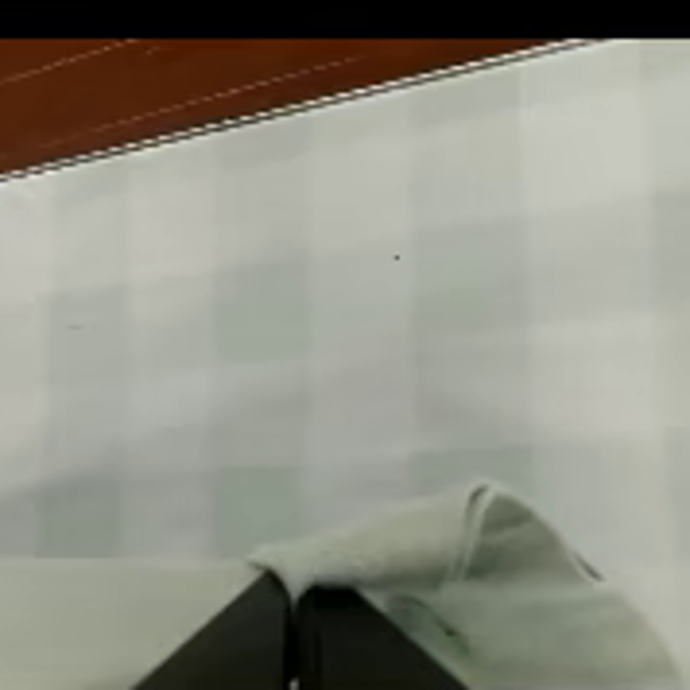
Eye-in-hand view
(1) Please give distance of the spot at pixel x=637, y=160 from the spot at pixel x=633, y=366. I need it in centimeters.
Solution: I get 7.1 cm.
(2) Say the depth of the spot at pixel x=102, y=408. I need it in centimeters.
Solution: 36.2 cm or so.
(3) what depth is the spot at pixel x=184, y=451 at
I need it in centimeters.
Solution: About 34.4 cm.
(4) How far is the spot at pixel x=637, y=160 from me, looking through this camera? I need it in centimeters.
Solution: Approximately 31.4 cm.
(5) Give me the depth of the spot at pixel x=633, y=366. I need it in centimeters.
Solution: 29.7 cm or so.
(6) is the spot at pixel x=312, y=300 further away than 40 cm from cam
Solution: no
